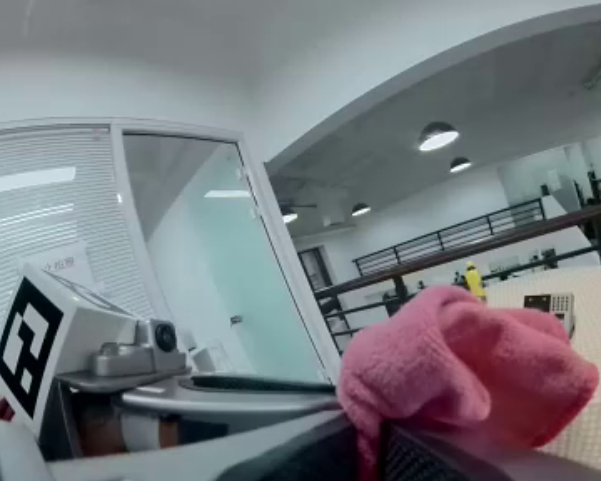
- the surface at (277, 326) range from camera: 199.4 centimeters
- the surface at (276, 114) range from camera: 211.7 centimeters
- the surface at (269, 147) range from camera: 216.2 centimeters
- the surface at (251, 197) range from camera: 199.5 centimeters
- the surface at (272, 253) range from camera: 192.7 centimeters
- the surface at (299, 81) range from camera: 196.3 centimeters
